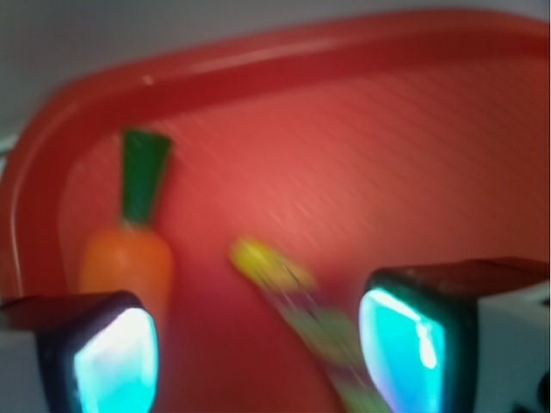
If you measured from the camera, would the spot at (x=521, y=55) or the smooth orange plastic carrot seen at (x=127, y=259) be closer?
It looks like the smooth orange plastic carrot seen at (x=127, y=259) is nearer.
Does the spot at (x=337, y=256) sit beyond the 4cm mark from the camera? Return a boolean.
true
